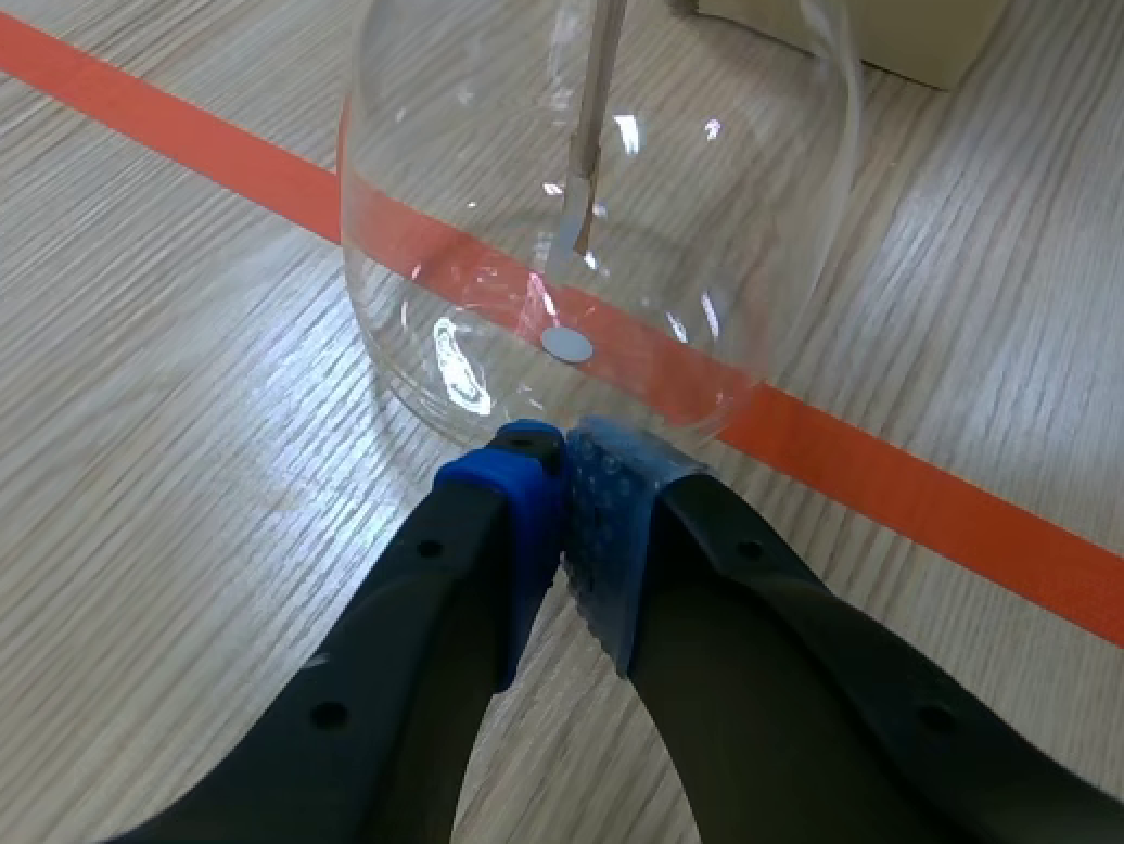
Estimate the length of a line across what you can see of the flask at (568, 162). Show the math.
True size ≈ 14.3 cm
Edge pixels: (337, 162), (856, 162)
Size in the image = 856 - 337 = 519 px
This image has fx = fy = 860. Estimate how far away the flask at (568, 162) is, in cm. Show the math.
Depth = focal length × true size / size in the image = 860 × 14.3 / 519 = 23.7 cm
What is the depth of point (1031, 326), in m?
0.208
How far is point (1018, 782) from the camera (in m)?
0.071
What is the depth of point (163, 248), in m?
0.211
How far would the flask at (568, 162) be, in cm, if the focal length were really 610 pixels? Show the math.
Depth = focal length × true size / size in the image = 610 × 14.3 / 519 = 16.8 cm
